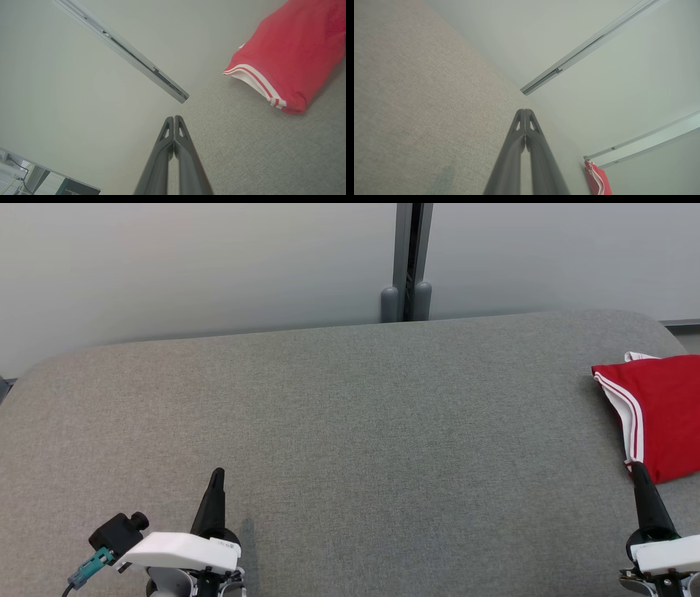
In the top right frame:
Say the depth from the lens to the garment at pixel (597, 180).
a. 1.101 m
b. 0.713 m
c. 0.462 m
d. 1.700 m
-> c.
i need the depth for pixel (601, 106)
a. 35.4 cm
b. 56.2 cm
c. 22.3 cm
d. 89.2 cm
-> d.
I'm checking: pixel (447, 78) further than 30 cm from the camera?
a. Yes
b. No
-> b.
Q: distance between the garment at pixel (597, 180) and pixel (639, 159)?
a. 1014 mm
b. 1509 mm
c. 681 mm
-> a.
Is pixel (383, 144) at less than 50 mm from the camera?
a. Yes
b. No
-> b.
